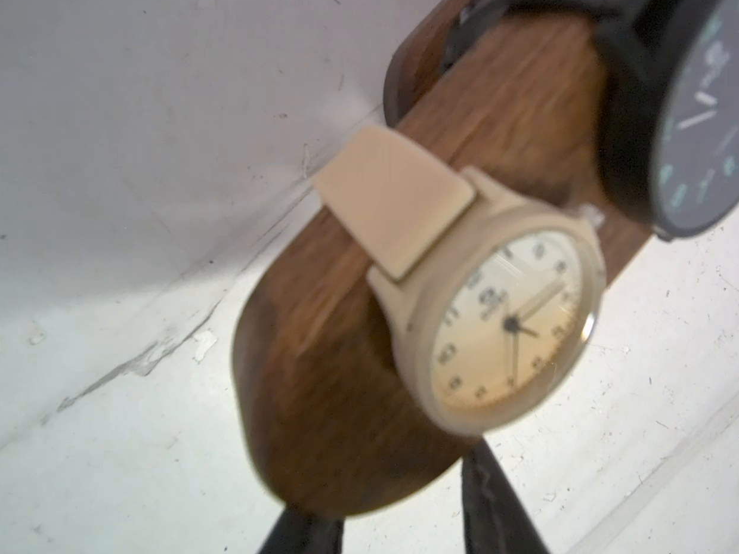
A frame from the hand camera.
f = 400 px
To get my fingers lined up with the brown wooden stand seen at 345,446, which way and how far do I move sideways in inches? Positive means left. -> +0.4
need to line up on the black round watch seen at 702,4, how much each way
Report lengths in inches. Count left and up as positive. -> [-1.5, +3.5]
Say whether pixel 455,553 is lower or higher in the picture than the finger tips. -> lower
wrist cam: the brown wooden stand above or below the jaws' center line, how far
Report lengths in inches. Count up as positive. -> +1.4
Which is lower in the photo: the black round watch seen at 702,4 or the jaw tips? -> the jaw tips
